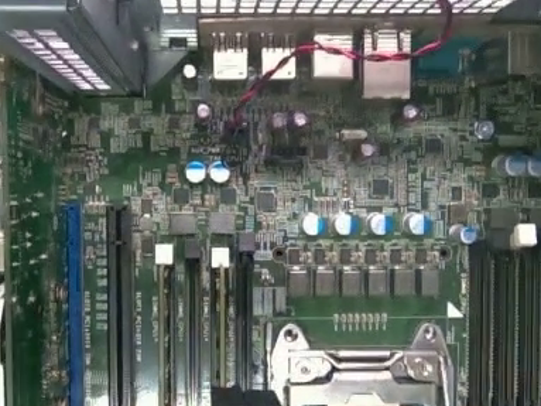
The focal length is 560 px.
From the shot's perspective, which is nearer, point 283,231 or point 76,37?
point 76,37

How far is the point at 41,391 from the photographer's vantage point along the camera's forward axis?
172mm

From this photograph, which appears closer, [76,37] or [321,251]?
[76,37]

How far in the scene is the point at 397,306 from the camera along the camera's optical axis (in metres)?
0.233

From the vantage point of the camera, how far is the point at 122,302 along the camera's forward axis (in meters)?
0.217

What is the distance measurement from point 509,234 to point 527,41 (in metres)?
0.070

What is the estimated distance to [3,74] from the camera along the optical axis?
0.477 feet

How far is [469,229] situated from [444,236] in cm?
1.1

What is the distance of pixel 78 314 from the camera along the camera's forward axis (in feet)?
0.703

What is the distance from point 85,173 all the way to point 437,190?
141 mm

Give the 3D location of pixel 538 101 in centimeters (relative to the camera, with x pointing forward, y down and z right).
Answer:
(23.8, -4.1, 10.8)

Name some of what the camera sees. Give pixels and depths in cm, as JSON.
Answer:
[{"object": "socket", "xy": [358, 395], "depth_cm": 22.7}]

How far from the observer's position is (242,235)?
208mm

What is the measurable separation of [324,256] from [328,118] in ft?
0.181

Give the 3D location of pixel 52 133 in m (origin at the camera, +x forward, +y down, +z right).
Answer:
(0.186, -0.024, -0.075)

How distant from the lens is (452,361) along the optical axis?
0.236 metres

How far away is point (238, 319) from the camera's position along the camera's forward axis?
224mm
